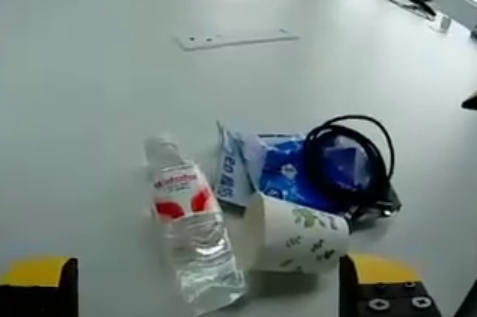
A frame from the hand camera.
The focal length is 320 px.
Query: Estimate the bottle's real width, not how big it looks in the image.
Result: 5.1 cm
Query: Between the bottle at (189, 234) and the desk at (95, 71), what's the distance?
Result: 33.9 cm
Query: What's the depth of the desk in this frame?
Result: 47.8 cm
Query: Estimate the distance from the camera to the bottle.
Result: 23.1 cm
